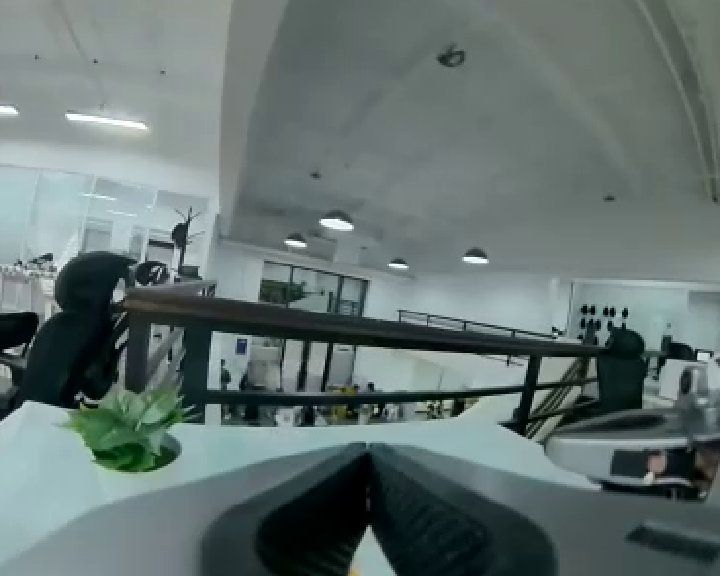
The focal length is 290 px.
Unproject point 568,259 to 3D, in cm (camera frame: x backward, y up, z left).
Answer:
(-466.0, 54.0, -378.0)

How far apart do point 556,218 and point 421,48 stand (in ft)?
13.442

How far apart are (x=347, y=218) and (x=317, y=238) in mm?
2809

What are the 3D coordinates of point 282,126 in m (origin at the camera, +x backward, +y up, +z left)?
(-3.785, 2.260, 1.086)

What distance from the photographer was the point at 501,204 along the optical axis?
5.063m

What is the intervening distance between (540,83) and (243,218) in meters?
5.870

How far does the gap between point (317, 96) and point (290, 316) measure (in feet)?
11.119

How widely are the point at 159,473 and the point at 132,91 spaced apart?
5.103 meters

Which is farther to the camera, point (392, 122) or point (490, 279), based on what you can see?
point (490, 279)

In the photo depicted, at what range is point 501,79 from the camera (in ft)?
7.880

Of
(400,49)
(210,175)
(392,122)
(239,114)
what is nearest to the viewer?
(239,114)

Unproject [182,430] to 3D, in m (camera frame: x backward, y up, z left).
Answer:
(-0.496, -0.276, 0.349)

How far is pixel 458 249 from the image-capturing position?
644.5cm

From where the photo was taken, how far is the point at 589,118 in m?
2.510

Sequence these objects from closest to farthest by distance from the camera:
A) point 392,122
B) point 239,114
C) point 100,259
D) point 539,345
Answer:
point 100,259
point 539,345
point 239,114
point 392,122

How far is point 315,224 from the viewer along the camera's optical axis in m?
6.723

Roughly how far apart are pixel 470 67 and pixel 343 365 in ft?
24.806

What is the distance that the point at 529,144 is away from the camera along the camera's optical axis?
10.692ft

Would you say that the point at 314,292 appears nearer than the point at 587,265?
No

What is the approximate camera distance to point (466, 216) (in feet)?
19.202

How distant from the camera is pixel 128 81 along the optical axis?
294.1 centimetres

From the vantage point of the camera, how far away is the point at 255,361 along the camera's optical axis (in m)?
6.628
